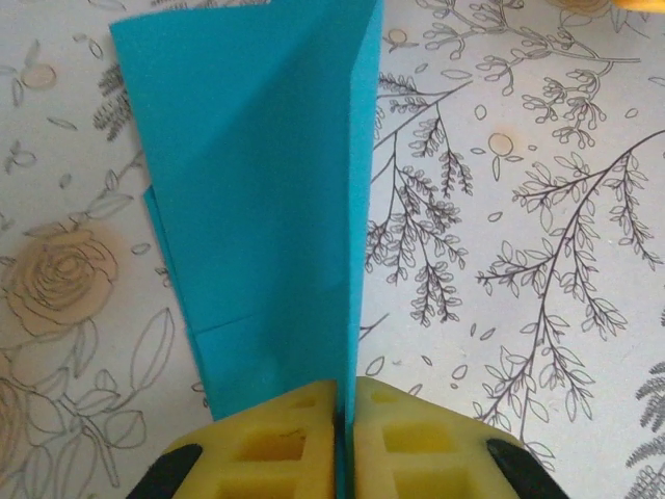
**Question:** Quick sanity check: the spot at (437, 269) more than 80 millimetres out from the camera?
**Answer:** yes

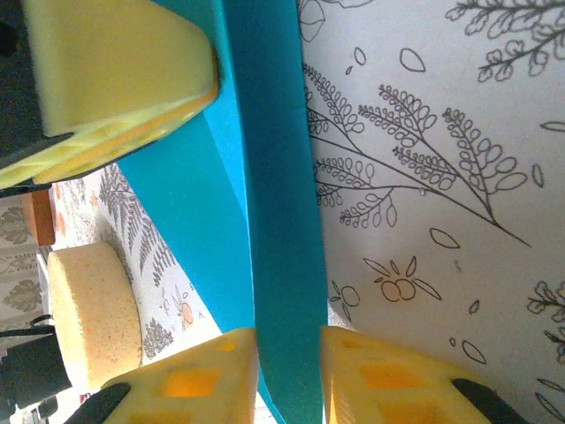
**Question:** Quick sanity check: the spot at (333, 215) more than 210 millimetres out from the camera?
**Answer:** no

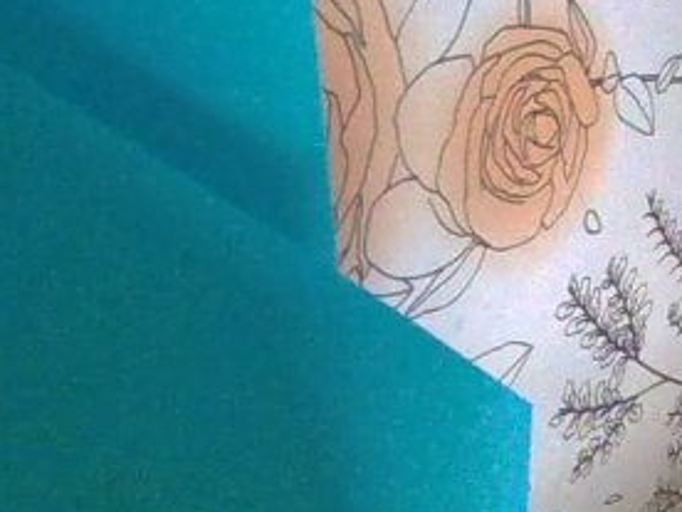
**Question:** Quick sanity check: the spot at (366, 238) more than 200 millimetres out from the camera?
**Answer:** no

